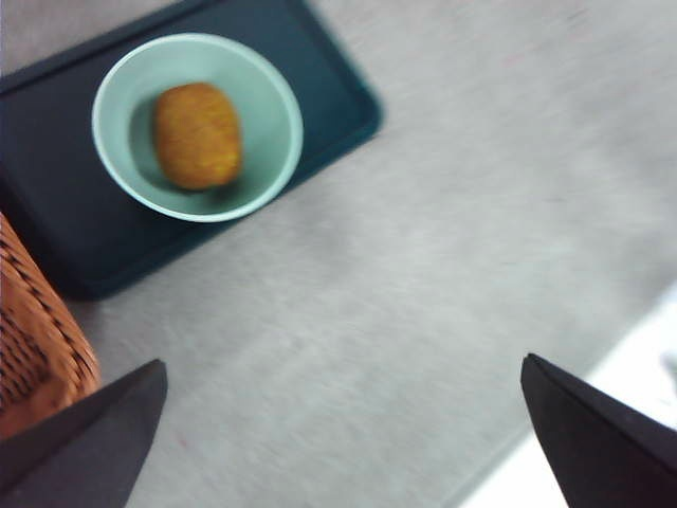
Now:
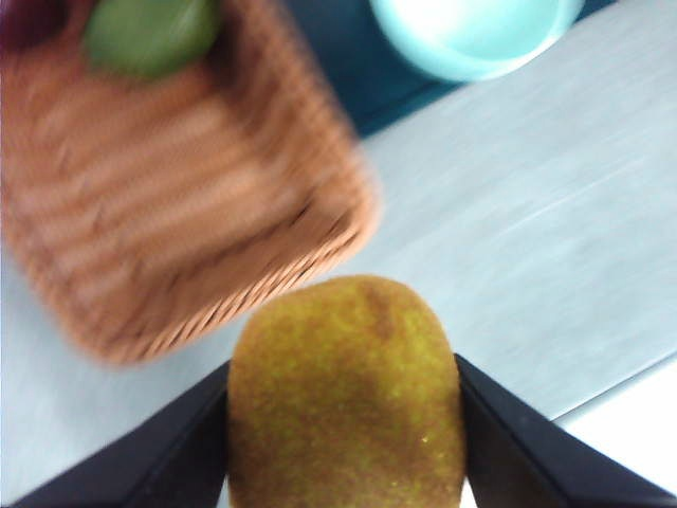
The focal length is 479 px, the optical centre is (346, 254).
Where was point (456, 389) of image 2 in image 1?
on the gripper
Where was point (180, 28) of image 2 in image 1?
out of view
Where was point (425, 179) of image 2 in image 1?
[193, 321]
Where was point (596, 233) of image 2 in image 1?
[377, 356]
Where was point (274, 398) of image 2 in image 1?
moved
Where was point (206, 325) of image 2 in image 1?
out of view
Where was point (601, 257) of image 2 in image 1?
[387, 380]
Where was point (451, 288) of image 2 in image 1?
[231, 437]
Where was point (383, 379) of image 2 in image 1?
out of view
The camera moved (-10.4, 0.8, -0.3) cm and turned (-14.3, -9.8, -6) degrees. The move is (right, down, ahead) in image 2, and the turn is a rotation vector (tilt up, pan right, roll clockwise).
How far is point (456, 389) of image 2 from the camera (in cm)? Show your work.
Match in image 1: it moves with the camera, so can't triangulate
Estimated depth ≈ 10.1 cm
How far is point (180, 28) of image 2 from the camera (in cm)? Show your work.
Match in image 1: out of view, so can't triangulate
Estimated depth ≈ 27.3 cm
